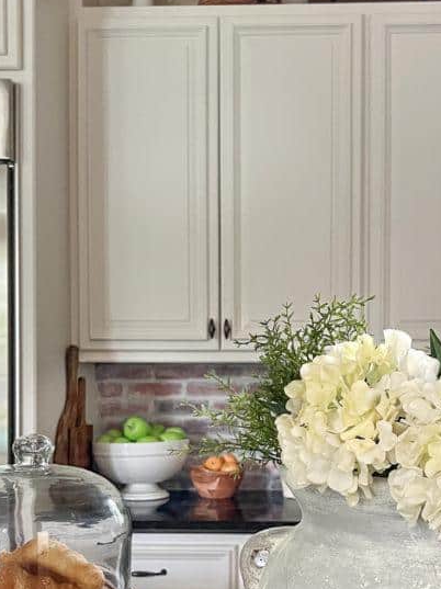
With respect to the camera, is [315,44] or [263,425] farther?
[315,44]

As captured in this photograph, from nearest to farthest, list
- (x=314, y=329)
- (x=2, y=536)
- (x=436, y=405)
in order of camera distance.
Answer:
(x=436, y=405)
(x=314, y=329)
(x=2, y=536)

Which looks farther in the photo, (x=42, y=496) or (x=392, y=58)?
(x=392, y=58)

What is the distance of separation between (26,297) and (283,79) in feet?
3.23

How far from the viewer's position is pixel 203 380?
10.1 feet

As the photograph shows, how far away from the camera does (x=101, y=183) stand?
283 cm

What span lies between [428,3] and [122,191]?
1033mm

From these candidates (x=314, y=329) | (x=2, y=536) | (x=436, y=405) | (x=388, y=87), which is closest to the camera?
(x=436, y=405)

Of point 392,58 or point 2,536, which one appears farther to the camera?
point 392,58

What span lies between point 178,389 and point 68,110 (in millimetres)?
933

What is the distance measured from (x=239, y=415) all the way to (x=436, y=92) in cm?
211

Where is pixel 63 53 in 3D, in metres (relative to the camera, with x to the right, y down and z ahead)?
(-0.45, -0.69, 2.80)

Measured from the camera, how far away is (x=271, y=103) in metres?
2.80

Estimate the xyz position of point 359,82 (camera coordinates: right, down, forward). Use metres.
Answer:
(0.40, -0.61, 2.77)

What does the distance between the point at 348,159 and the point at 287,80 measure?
0.29 meters

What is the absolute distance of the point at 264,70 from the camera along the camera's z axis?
2799 mm

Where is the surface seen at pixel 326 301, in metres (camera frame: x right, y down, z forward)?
(0.30, 0.02, 2.72)

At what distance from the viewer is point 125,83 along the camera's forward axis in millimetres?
2829

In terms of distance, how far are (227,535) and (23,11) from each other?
1450mm

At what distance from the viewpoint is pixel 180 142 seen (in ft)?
9.22

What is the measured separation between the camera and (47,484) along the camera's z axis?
1012 mm

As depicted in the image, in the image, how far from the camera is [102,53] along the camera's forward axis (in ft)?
9.30

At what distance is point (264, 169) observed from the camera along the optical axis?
279cm
